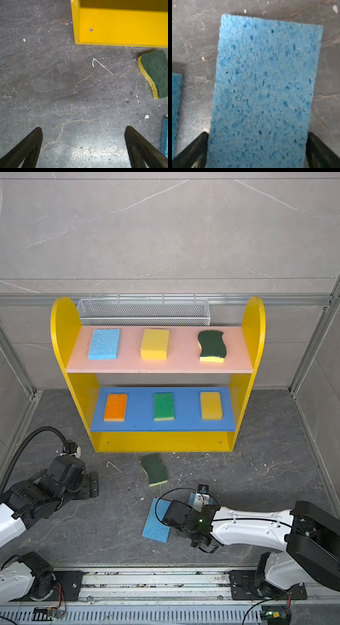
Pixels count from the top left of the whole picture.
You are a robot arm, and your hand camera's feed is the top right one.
In the camera's picture, would you move the gripper up or down to point at the clamped blue sponge at pixel (263, 86)?
Answer:
Up
